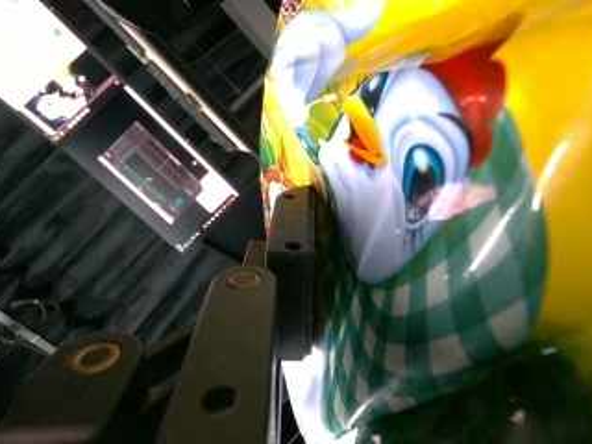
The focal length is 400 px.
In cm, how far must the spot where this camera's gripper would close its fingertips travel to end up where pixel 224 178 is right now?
171.8

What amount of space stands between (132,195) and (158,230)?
7.29 inches

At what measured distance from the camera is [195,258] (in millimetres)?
2122

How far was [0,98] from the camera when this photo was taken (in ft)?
5.545

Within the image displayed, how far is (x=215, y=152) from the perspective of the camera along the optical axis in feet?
5.931

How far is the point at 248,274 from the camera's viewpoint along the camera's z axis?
85 millimetres

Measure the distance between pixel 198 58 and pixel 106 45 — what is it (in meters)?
0.423

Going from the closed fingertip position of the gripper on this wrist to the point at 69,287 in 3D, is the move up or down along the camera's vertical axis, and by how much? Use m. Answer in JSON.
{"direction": "down", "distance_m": 0.300}

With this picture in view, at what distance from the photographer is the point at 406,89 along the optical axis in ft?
0.213

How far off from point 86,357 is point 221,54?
7.089 ft

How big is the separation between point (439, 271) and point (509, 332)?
0.51 inches

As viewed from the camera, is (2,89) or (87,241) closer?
(2,89)

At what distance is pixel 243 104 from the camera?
1903 millimetres

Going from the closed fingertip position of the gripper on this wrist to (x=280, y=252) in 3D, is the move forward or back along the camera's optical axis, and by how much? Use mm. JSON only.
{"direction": "back", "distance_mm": 19}

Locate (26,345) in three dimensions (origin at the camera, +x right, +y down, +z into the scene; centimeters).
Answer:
(-114.5, 52.5, 178.2)

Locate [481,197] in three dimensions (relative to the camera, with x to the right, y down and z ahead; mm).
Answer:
(25, -3, 53)

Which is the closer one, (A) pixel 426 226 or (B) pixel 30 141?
(A) pixel 426 226

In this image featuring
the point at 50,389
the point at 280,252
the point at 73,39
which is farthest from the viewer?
the point at 73,39

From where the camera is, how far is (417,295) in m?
0.064

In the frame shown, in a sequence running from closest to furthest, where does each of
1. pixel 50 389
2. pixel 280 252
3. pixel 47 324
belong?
pixel 50 389
pixel 280 252
pixel 47 324

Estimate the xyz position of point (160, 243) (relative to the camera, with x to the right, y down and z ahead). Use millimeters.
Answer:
(-647, 102, 1972)

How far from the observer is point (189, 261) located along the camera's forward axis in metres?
2.100

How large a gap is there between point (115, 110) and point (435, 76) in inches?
74.32

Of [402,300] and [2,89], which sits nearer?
[402,300]

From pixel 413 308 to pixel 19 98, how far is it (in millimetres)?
2047

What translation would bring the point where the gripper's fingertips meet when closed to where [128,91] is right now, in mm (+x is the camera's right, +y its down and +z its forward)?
(-709, -544, 1602)

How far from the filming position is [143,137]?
1746 mm
